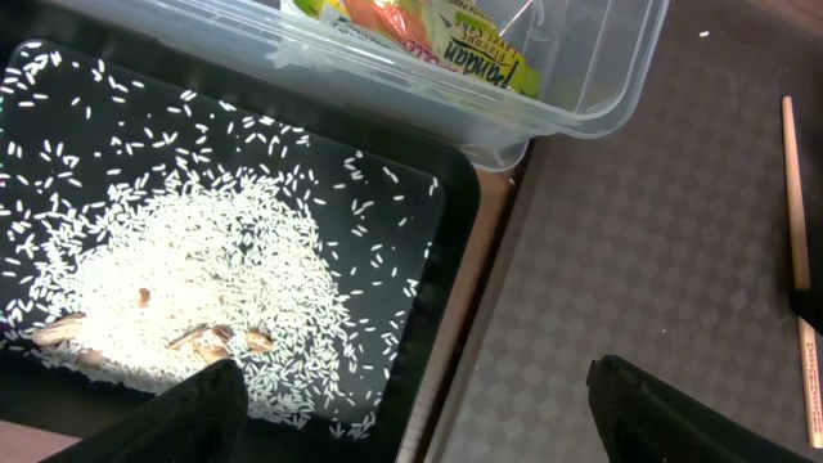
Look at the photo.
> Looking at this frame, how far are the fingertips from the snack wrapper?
Distance is 19.1 centimeters.
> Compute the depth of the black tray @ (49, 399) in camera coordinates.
The depth is 21.7 centimeters.
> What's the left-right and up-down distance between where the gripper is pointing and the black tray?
It needs 19.1 centimeters to the left and 10.2 centimeters down.
